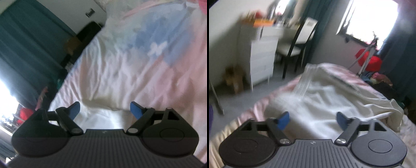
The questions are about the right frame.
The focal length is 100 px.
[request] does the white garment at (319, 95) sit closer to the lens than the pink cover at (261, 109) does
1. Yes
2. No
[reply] 2
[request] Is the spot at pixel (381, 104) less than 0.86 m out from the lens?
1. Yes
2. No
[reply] 1
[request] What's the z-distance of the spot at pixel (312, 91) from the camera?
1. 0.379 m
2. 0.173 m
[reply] 1
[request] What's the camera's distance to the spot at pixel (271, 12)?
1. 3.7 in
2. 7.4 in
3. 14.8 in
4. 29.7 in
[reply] 4
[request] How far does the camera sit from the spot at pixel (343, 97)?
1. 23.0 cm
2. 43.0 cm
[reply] 2
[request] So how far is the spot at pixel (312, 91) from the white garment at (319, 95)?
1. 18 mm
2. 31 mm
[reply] 2
